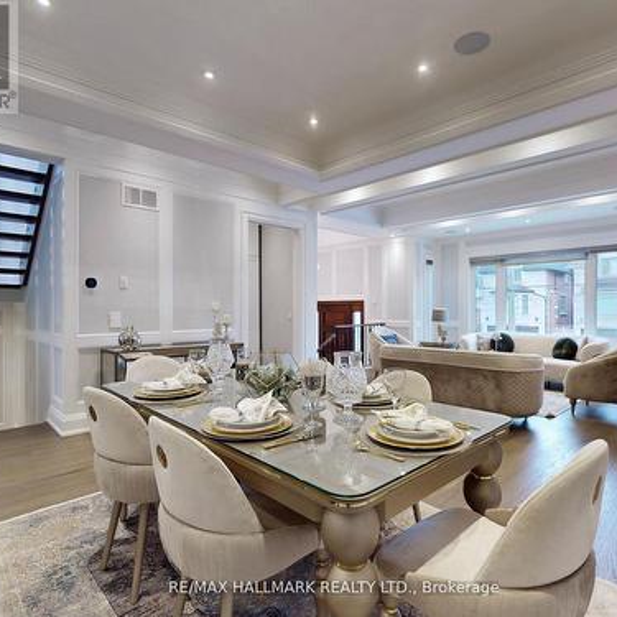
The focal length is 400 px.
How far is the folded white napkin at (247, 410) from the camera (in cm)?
154.9
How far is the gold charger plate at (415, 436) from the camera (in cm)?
134.2
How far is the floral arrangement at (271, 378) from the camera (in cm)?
185.4
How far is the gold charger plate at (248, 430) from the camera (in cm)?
145.9
